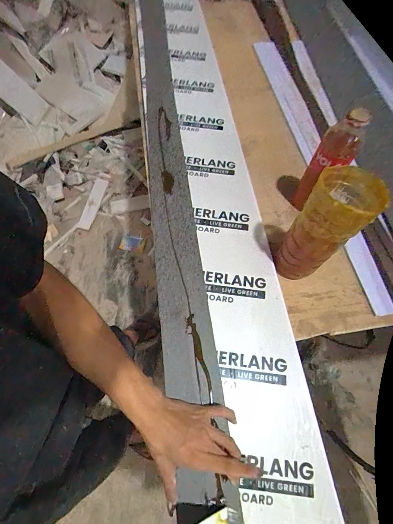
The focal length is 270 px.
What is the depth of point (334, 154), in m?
0.497
